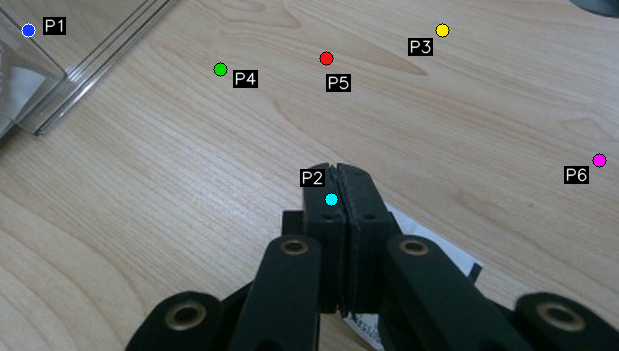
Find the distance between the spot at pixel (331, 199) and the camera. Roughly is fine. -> 90 mm.
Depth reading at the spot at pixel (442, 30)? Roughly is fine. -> 177 mm.
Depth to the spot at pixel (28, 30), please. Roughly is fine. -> 193 mm.
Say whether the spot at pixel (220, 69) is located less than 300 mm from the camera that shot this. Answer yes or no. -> Yes.
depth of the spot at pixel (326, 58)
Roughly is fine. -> 173 mm.
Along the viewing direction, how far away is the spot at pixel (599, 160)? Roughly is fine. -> 144 mm.
